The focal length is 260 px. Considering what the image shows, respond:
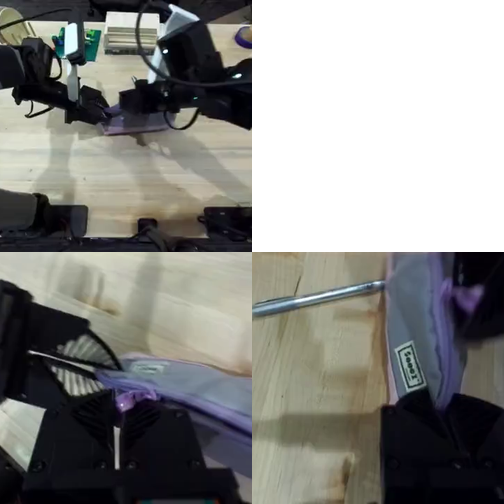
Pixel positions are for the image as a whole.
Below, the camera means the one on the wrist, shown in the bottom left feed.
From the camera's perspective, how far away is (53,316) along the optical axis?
0.22m

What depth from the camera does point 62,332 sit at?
222mm

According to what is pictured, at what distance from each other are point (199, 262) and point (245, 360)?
0.383ft

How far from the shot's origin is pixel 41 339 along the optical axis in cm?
21.9

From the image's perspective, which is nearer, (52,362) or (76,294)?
(52,362)

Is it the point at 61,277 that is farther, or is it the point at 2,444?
the point at 2,444

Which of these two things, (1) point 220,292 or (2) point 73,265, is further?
(2) point 73,265

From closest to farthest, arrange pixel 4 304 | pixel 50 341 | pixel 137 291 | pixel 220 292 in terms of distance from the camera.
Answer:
pixel 4 304
pixel 50 341
pixel 220 292
pixel 137 291

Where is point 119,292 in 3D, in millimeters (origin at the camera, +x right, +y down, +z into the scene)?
(-8, -110, 327)

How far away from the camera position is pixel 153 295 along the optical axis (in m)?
0.30

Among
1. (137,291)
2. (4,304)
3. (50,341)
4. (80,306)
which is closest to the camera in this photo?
(4,304)

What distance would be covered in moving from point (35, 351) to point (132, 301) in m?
0.15

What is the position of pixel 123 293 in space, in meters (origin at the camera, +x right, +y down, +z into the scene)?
(-0.003, -0.108, 0.325)

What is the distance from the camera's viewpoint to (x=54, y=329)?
0.722ft

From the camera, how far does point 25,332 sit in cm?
21.2

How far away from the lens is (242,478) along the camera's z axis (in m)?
0.26

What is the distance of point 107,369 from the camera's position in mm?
246

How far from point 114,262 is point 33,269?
15.2 cm

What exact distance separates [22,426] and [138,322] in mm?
263

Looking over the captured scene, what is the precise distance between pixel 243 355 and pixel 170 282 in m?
0.12

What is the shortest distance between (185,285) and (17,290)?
0.589 ft

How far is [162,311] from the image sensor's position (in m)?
0.30

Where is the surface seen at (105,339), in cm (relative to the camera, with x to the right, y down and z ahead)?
(-2.8, -5.2, 34.0)
